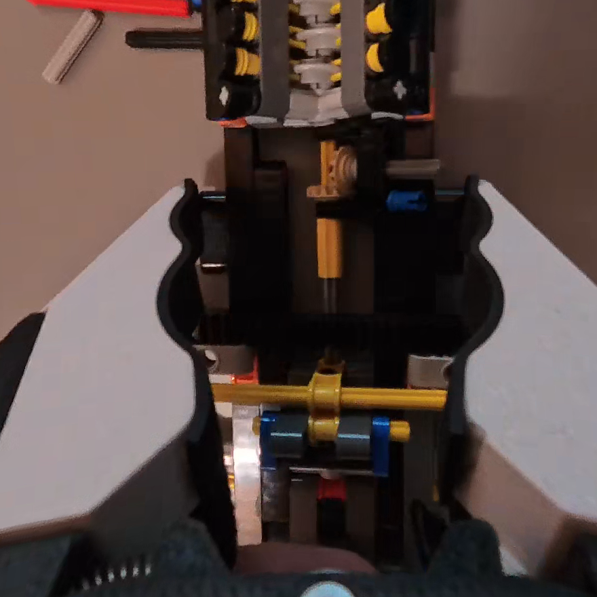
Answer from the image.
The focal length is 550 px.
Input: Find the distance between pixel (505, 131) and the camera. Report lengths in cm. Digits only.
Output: 14.4
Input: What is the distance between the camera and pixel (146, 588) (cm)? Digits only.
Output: 5.6
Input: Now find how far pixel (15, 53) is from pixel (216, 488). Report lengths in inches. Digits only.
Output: 5.7
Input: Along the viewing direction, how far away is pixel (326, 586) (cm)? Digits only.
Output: 5.5
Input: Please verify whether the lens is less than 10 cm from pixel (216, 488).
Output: Yep.
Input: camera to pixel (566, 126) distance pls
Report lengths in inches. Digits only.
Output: 5.6
